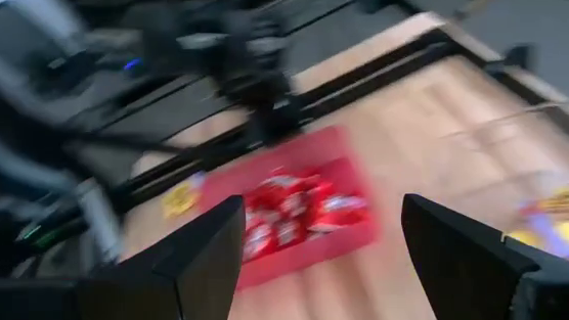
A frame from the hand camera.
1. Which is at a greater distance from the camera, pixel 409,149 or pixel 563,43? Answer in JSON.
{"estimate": "pixel 563,43"}
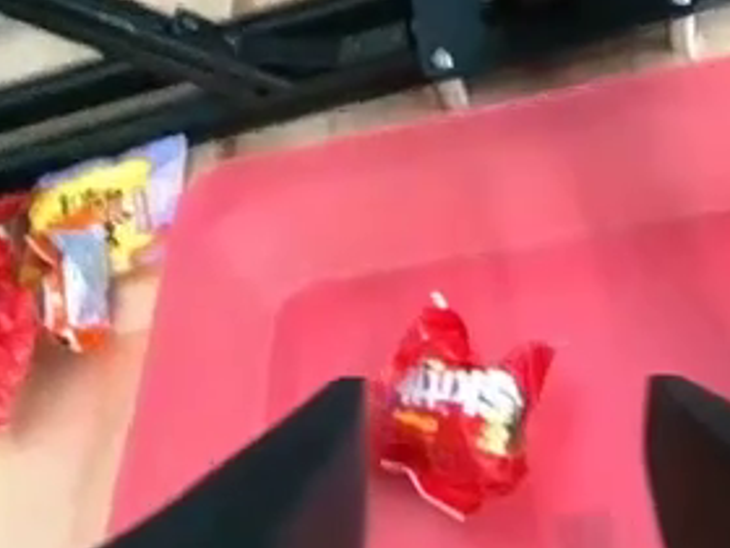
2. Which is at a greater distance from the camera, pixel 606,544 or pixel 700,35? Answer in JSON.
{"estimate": "pixel 700,35"}
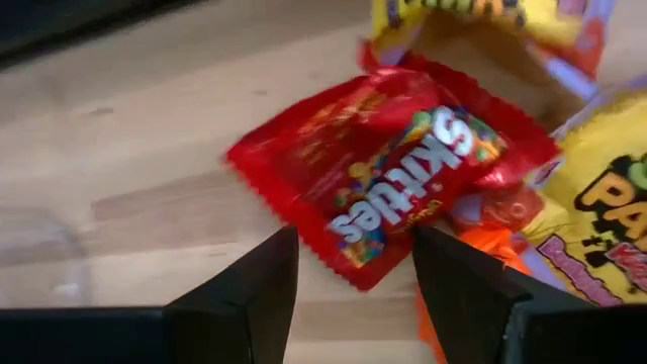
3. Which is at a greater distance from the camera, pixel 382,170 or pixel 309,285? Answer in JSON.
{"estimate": "pixel 309,285"}
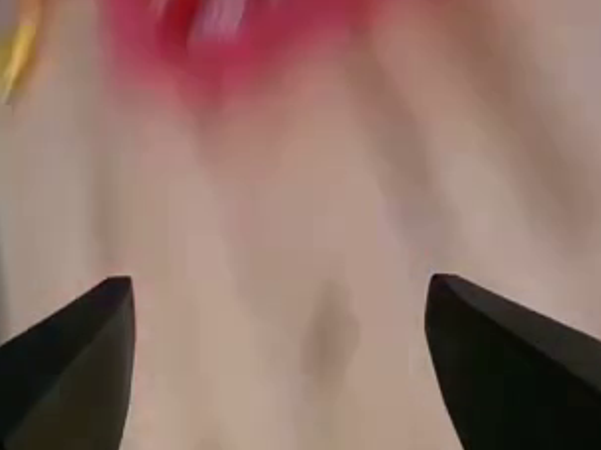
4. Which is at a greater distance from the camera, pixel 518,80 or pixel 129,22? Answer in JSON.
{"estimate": "pixel 129,22"}
